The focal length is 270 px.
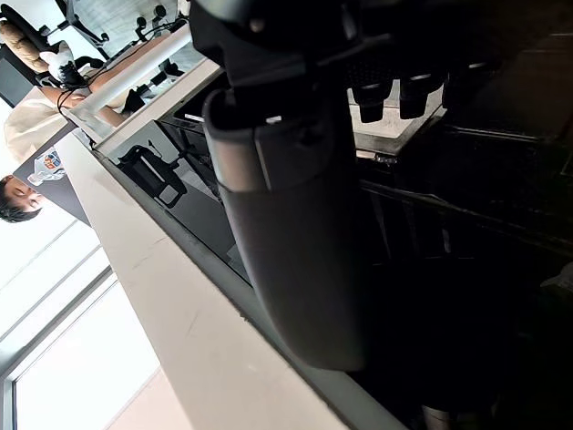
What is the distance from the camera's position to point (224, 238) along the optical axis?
134mm

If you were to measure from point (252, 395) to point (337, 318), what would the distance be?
1.40 inches

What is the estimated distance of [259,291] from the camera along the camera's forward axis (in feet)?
0.208

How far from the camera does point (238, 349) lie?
8.4cm

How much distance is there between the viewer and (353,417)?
0.068m

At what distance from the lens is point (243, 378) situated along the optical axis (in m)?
0.079

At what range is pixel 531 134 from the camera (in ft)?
0.491

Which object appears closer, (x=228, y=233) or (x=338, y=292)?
(x=338, y=292)

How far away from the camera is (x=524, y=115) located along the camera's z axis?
15.6 cm

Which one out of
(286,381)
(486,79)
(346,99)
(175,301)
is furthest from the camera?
(486,79)

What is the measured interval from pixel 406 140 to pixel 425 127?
1.5 cm

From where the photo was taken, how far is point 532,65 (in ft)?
0.553

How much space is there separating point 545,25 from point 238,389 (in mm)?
112

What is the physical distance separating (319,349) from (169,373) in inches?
2.03

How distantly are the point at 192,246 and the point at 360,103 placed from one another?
0.106m

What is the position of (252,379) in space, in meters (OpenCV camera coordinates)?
(-0.009, 0.046, 0.078)

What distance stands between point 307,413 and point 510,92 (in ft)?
0.677

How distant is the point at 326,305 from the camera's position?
61mm

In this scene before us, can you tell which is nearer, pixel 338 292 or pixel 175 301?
pixel 338 292

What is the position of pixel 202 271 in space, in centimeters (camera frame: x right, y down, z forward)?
(-3.2, 2.2, 10.7)

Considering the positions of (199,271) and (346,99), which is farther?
(199,271)

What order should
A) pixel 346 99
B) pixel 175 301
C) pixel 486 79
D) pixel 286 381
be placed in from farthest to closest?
1. pixel 486 79
2. pixel 175 301
3. pixel 286 381
4. pixel 346 99

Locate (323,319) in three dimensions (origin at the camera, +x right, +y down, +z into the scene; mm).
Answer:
(9, 24, 63)
